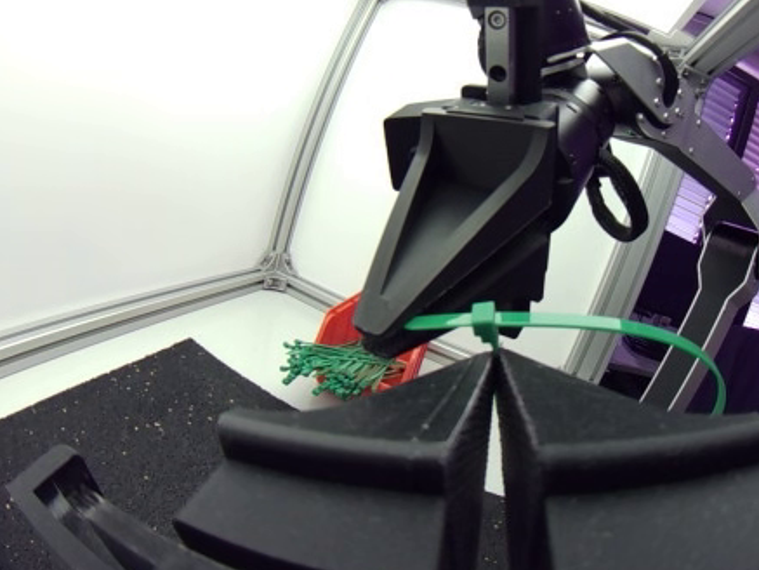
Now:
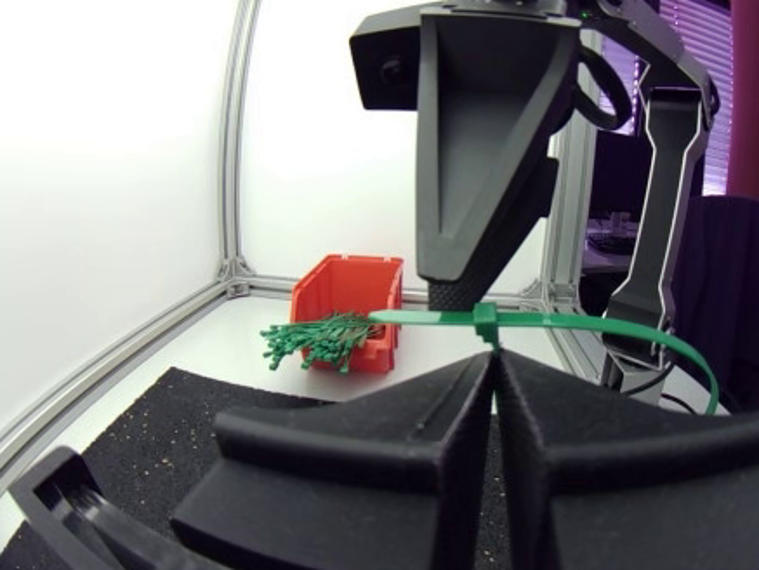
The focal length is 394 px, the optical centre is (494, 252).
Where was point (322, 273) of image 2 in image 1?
[359, 302]
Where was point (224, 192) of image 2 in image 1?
[291, 189]
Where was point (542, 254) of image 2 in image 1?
[573, 345]
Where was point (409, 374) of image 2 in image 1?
hidden
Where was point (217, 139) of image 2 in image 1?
[298, 138]
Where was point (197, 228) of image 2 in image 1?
[254, 214]
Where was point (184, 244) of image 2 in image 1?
[238, 225]
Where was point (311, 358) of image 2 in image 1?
[324, 387]
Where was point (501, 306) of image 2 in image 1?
hidden
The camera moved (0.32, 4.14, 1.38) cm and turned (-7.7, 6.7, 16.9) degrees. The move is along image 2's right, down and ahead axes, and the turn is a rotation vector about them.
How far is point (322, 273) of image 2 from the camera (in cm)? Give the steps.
In image 1: (359, 302)
Lens distortion: too large to triangulate
Depth by eye ≈ 60.5 cm
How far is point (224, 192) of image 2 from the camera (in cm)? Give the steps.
In image 1: (291, 189)
Lens distortion: too large to triangulate
Depth by eye ≈ 70.0 cm
